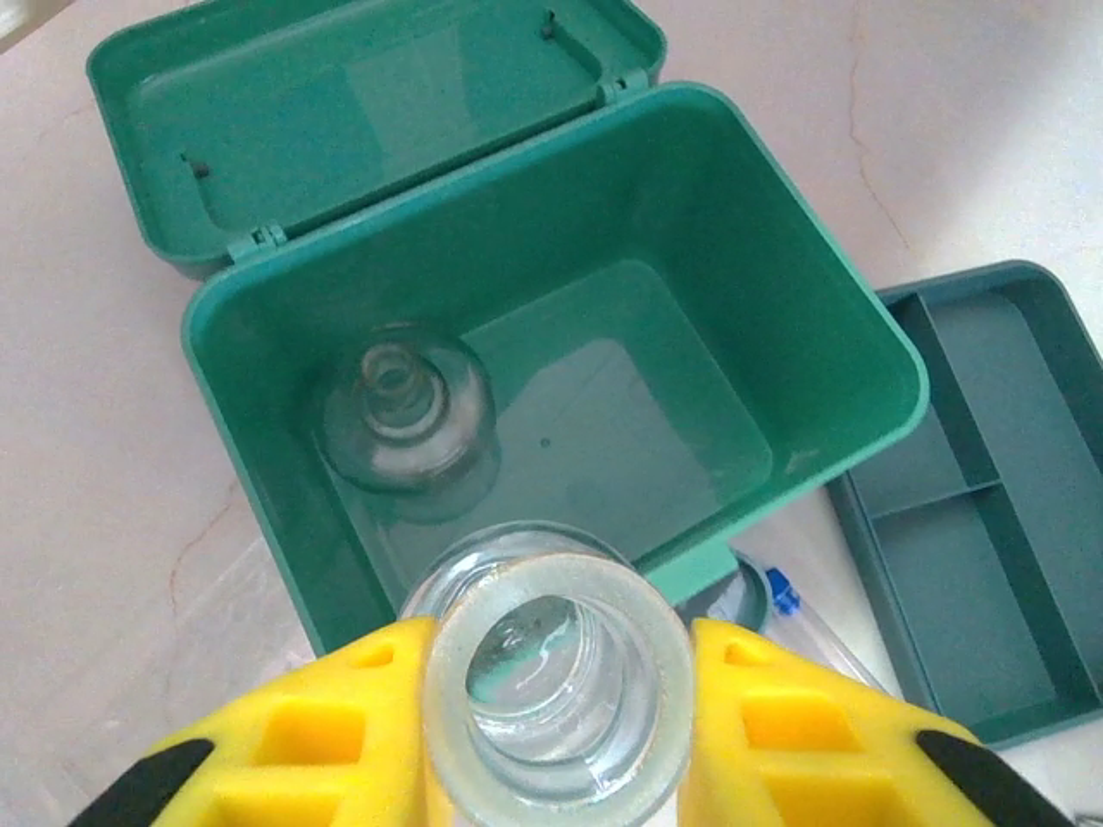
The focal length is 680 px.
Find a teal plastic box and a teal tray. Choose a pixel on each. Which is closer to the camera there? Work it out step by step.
Teal plastic box: at (473, 171), depth ≈ 24.5 cm
Teal tray: at (974, 521), depth ≈ 33.9 cm
Compare the depths: 24.5 < 33.9
Answer: teal plastic box
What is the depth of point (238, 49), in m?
0.310
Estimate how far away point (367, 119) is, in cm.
30.0
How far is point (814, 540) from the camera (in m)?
0.334
